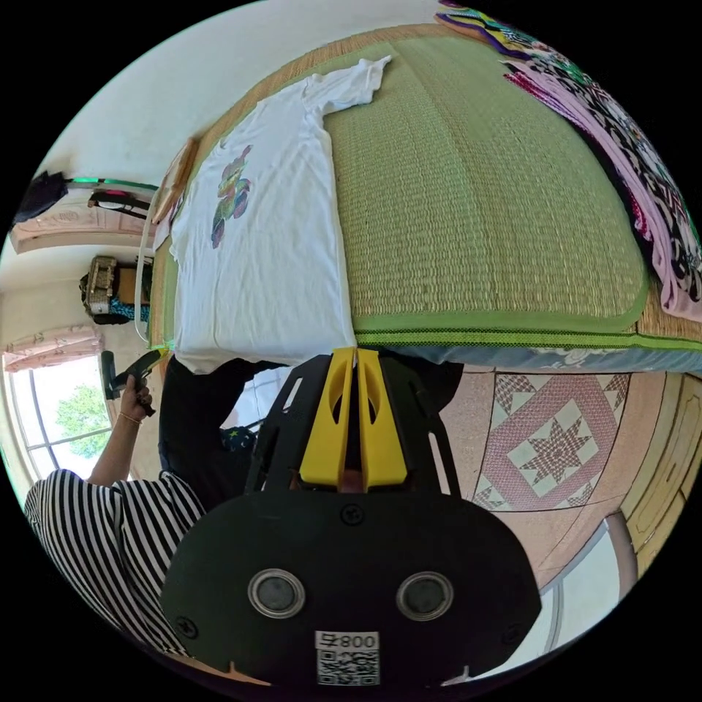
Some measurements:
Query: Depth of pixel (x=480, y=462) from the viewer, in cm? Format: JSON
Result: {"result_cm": 64.3}
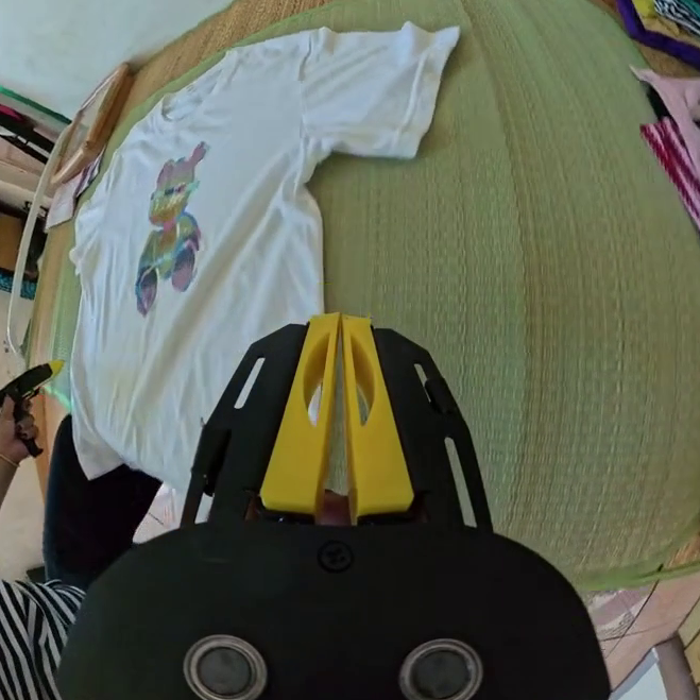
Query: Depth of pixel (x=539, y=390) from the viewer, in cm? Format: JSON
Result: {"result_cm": 18.6}
